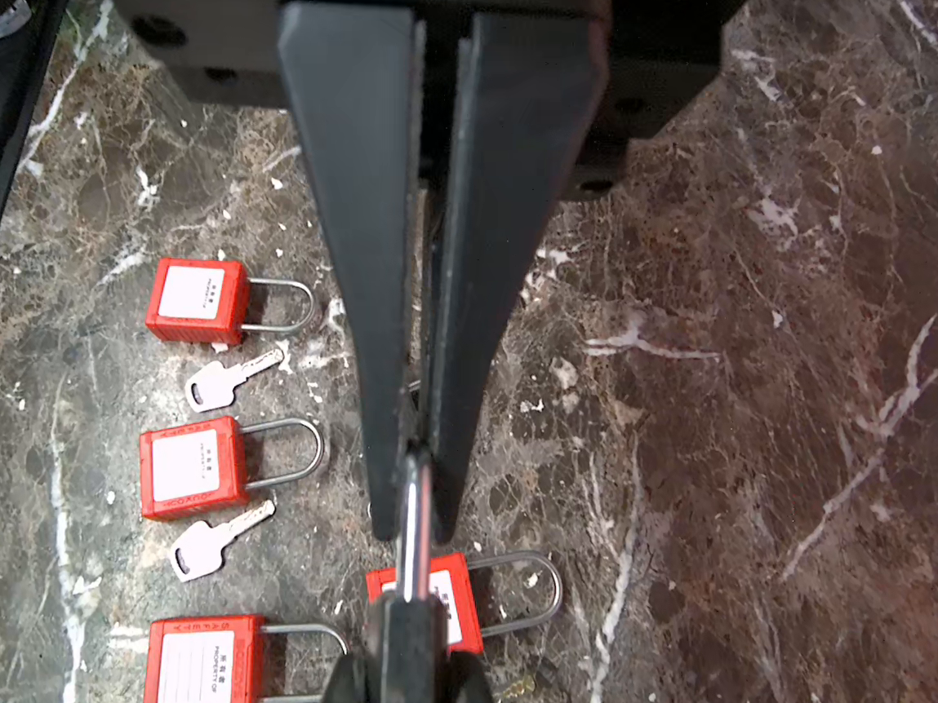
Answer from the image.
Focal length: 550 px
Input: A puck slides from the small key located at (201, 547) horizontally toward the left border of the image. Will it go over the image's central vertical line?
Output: no
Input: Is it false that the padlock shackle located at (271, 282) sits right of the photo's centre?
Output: yes
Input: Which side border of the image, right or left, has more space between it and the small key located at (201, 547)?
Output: right
